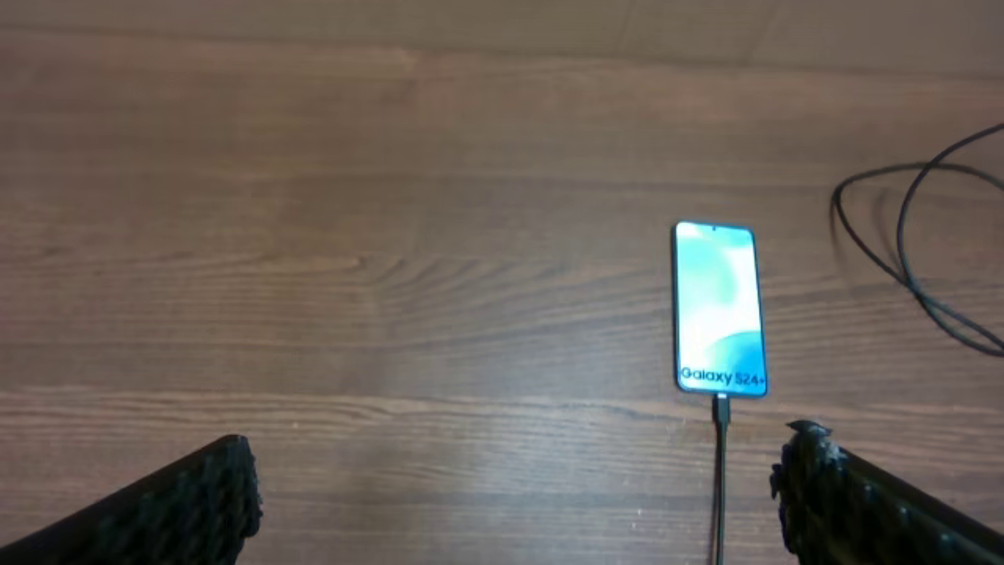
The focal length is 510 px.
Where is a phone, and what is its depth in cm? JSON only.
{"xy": [716, 277], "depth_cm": 45.5}
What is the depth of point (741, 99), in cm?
54.7
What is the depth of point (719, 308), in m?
0.444
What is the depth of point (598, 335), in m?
0.438
